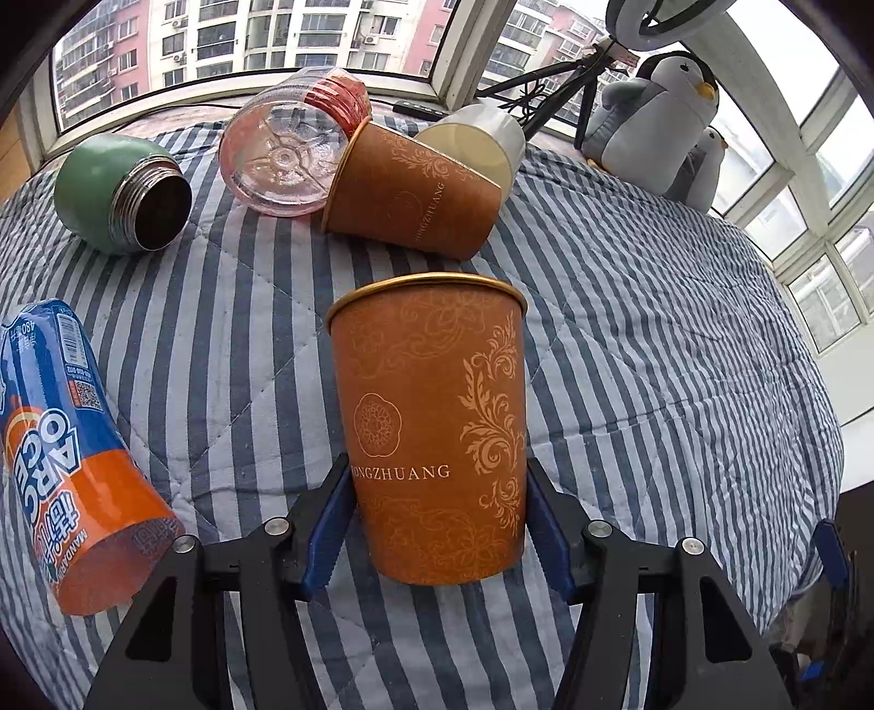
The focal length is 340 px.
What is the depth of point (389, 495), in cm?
8.7
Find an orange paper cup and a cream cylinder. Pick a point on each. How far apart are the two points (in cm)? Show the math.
Orange paper cup: pixel (438, 426), depth ≈ 8.4 cm
Cream cylinder: pixel (476, 142), depth ≈ 16.4 cm
Gap in the image plane ≈ 15.1 cm
Depth gap = 16.4 - 8.4 = 8.0 cm
Straight-line distance = √(gap in the image plane² + depth gap²) = √(15.1² + 8.0²) = 17.1 cm
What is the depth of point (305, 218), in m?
0.180
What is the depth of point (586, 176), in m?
0.333
